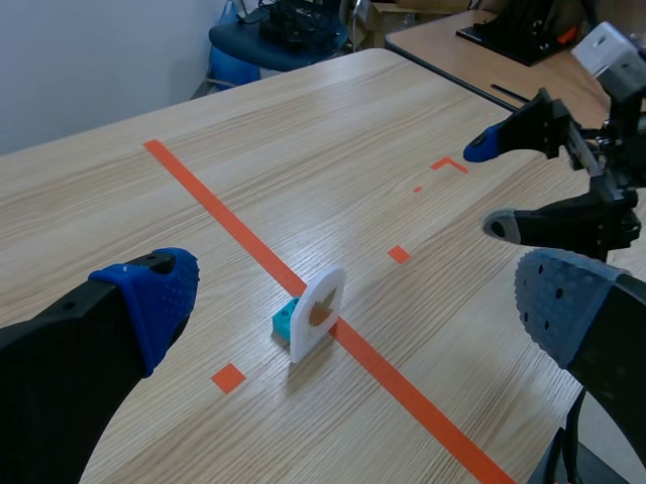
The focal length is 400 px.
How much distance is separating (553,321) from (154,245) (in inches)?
14.68

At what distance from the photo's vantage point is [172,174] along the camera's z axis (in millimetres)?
464

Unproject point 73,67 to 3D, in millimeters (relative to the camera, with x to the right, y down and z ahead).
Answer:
(-694, -501, 1076)

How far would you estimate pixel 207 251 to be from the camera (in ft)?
1.299

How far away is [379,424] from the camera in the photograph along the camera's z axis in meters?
0.304

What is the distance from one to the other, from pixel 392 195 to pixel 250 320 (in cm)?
24.2

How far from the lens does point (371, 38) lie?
1.850 meters

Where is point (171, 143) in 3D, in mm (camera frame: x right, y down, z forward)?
(-198, -135, 503)

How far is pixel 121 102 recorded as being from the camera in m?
1.290

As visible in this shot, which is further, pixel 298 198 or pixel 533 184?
pixel 533 184

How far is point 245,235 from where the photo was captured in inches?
16.38

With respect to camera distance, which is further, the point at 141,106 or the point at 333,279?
the point at 141,106

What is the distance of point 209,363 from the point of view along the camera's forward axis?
1.049ft

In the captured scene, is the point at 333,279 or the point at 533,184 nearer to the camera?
the point at 333,279

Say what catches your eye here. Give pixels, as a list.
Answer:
- teal block (285, 321)

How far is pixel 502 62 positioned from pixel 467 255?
597mm

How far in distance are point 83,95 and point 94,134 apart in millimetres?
816

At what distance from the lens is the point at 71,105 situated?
1100 millimetres
